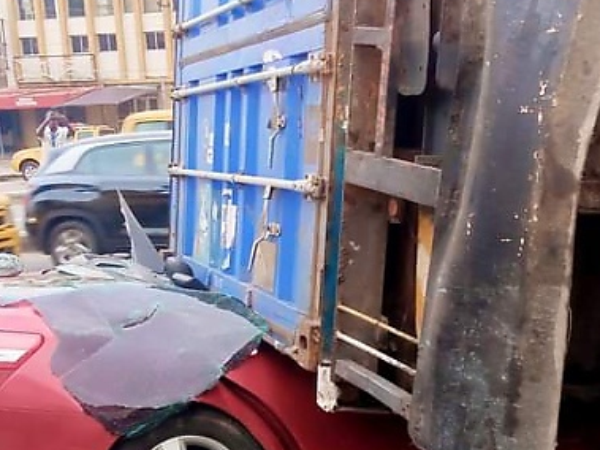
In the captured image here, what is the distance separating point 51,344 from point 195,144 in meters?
2.26

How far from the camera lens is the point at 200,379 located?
345 centimetres

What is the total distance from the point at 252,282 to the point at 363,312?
1019mm

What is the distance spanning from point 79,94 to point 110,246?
33576mm

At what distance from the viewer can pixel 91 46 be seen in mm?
45796

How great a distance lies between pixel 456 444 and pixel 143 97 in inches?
1670

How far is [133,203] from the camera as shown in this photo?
33.7ft

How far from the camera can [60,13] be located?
4587cm

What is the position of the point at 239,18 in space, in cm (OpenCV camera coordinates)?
(-30, -103, 457)

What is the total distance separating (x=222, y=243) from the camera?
15.9 feet

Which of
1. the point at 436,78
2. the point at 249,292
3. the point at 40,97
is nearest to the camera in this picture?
the point at 436,78

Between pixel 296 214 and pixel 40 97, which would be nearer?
pixel 296 214

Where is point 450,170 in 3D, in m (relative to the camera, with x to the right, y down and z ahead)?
(0.41, -0.15, 2.49)

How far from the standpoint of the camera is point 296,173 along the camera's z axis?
12.2ft

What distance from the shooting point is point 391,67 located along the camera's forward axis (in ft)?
10.0

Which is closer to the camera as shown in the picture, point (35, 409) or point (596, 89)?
point (596, 89)

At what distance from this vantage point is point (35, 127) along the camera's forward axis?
145 ft

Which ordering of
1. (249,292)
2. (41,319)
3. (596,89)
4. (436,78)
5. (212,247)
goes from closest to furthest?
(596,89), (436,78), (41,319), (249,292), (212,247)

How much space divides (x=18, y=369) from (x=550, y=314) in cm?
205

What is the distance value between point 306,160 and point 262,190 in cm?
61

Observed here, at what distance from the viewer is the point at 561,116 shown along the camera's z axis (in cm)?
223

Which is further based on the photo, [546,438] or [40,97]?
[40,97]

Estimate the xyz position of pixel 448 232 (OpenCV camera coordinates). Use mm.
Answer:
(410, 20, 2487)
